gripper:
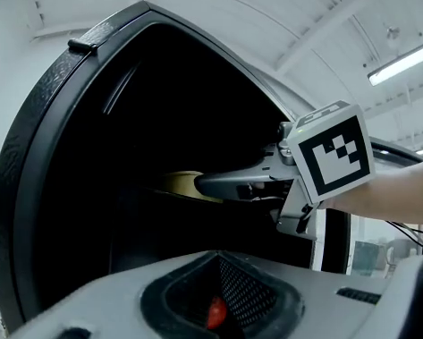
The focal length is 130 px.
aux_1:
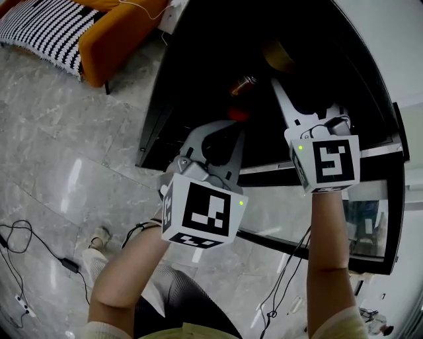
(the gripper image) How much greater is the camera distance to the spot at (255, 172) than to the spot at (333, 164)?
Approximately 5.2 centimeters.
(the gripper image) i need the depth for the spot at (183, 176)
Approximately 21.2 centimeters.
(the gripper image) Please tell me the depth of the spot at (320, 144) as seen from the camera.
Approximately 8.6 centimeters.
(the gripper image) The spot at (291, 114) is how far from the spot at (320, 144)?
Approximately 13.7 centimeters.
